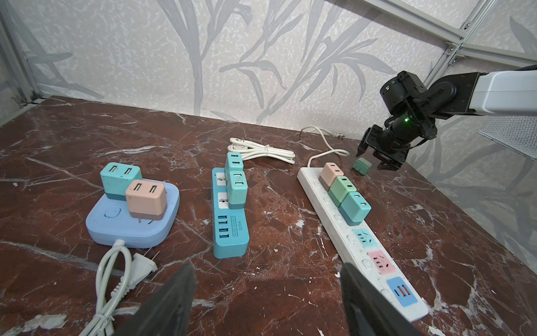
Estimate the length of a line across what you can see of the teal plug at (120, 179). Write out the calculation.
Real span: about 5.0 cm
Opposite edges: (117, 199), (123, 163)
Span in the image = sqrt((123 - 117)^2 + (199 - 163)^2) = 36 px
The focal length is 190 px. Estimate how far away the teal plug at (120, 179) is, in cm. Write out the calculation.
Depth = focal length * real span / span in the image = 190 * 5.0 / 36 = 26.4 cm
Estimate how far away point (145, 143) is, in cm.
42.3
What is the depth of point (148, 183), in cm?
25.0
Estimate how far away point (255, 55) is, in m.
0.55
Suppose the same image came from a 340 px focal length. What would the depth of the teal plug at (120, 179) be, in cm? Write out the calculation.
Depth = focal length * real span / span in the image = 340 * 5.0 / 36 = 47.2 cm
